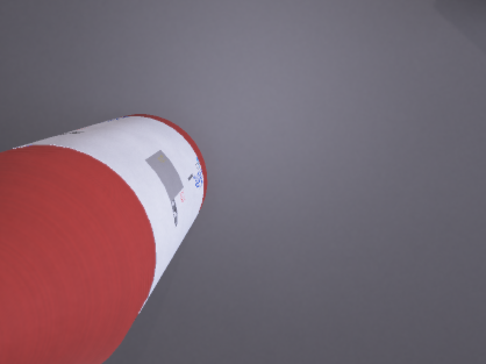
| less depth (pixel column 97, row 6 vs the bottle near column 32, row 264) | bottle near column 32, row 264 |
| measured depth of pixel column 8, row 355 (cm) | 13 |
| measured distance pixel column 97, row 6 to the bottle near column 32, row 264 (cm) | 19 |
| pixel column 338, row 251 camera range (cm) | 31 |
